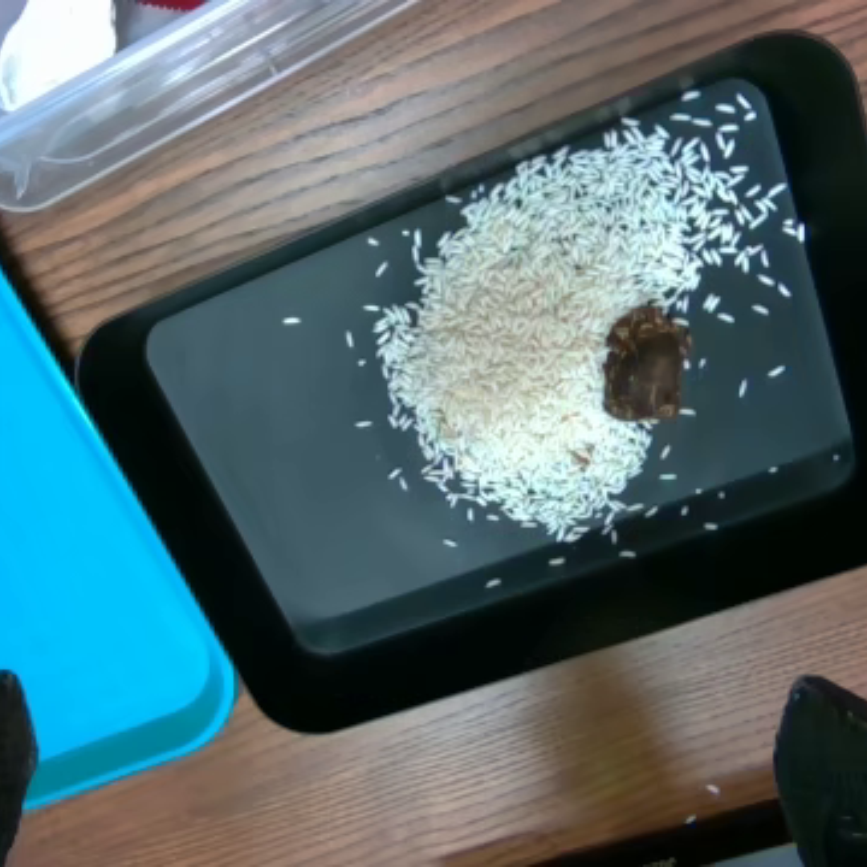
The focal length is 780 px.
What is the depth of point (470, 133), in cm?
28.0
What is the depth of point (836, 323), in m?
0.291
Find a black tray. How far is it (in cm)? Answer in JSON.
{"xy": [372, 617], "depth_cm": 34.9}
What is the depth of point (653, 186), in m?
0.279
